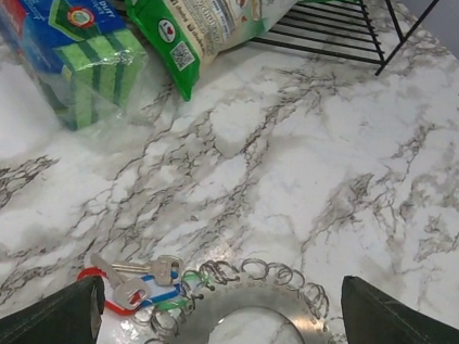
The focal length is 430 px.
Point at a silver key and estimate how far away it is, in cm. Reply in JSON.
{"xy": [161, 267], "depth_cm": 32.7}
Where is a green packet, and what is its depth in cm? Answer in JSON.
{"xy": [194, 12], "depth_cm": 35.8}
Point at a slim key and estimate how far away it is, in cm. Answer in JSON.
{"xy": [126, 289], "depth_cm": 31.0}
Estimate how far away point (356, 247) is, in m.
0.403
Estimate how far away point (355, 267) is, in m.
0.393
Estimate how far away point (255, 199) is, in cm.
38.7
